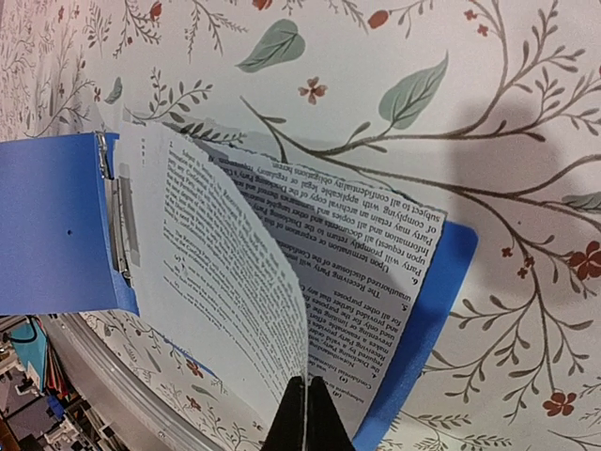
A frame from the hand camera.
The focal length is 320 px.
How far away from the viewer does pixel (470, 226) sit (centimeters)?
~10.5 cm.

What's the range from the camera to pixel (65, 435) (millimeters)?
~2065 mm.

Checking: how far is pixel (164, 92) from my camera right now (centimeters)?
~15.7 cm.

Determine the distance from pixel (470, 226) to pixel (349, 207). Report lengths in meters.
~0.047 m.

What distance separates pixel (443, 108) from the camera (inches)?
~3.8 in.

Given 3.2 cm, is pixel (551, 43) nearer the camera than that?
Nope.

